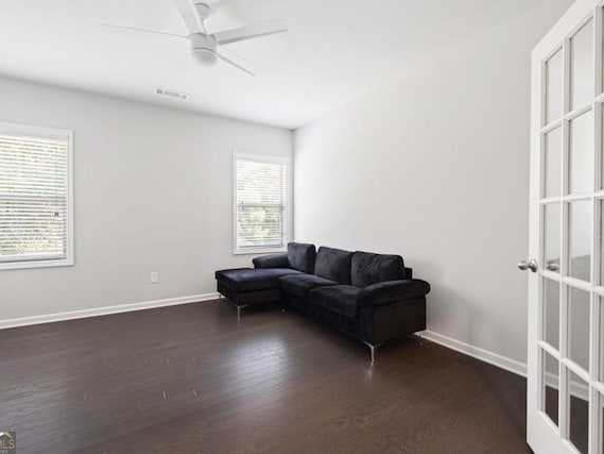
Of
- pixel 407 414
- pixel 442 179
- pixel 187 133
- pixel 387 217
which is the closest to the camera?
pixel 407 414

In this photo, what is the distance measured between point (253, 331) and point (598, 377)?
2.73 meters

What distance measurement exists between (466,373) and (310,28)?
3090mm

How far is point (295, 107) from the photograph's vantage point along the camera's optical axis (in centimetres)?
432

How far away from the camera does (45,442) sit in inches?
61.8

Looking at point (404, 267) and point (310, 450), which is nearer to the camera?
point (310, 450)

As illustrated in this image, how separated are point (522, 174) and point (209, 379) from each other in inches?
115

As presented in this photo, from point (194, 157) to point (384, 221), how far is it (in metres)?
2.89

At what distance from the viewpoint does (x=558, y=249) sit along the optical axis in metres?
1.48

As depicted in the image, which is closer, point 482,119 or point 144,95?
point 482,119

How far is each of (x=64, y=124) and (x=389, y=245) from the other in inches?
165

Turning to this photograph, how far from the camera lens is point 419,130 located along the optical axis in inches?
127

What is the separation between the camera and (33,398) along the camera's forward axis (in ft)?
6.42

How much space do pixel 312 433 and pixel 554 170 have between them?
1.89 metres

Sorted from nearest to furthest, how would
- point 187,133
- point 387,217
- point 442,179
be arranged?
point 442,179
point 387,217
point 187,133

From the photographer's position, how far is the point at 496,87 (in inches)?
102

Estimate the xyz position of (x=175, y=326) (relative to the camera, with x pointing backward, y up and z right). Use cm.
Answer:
(-336, -115, -146)

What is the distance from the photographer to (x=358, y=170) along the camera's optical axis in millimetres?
4025

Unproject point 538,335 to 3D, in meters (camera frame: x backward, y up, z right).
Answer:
(-1.60, -0.56, 1.22)

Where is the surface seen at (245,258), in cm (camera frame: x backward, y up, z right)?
(-493, -53, -95)

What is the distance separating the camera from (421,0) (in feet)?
7.31

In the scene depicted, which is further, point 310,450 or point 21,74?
point 21,74

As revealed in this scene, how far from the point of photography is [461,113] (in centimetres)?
286
